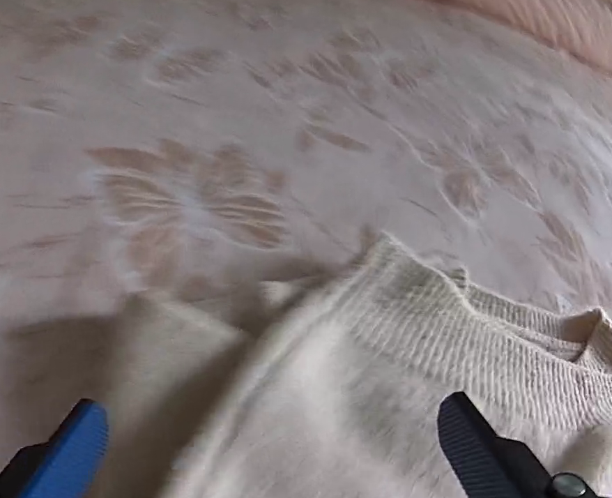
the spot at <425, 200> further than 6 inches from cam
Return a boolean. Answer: True
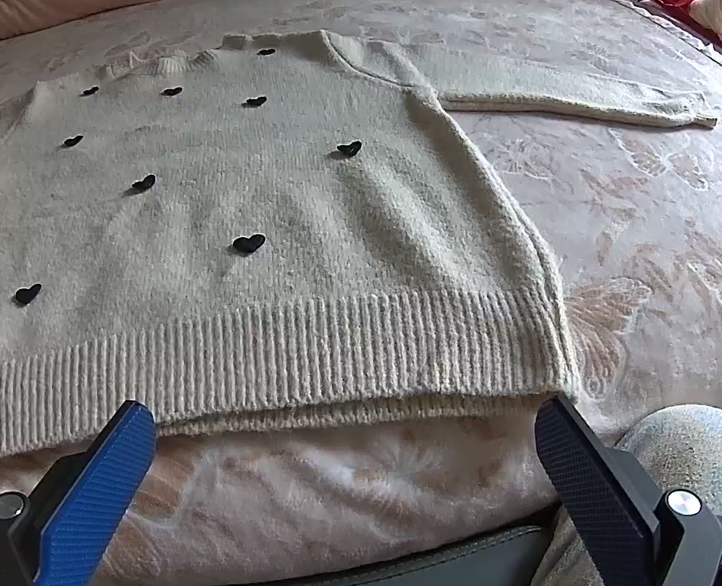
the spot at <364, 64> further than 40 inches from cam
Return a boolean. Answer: False
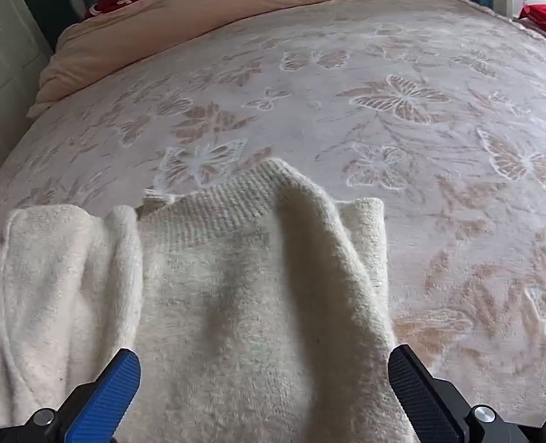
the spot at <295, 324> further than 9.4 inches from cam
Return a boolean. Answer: False
